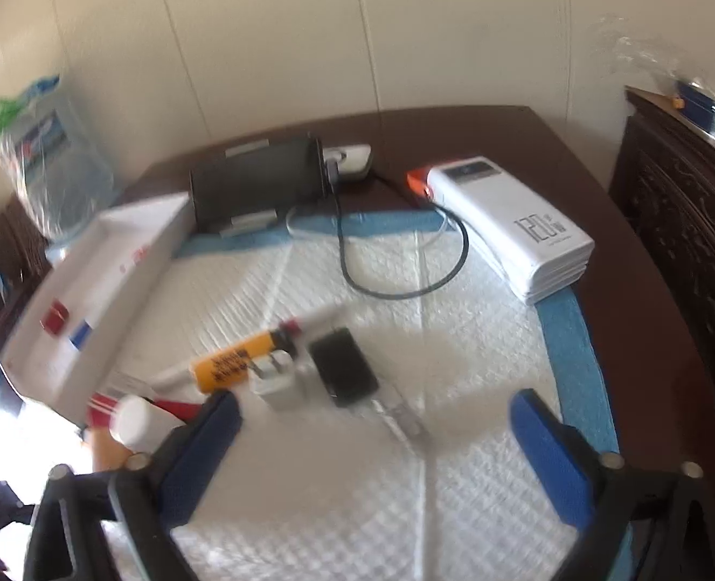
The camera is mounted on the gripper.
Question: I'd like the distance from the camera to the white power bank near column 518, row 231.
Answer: 8.2 inches

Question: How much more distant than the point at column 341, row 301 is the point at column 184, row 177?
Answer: 10.7 inches

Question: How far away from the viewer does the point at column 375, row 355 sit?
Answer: 8.4 inches

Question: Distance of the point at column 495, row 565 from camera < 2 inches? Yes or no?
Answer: No

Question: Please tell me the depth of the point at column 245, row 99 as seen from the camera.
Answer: 23.0 inches

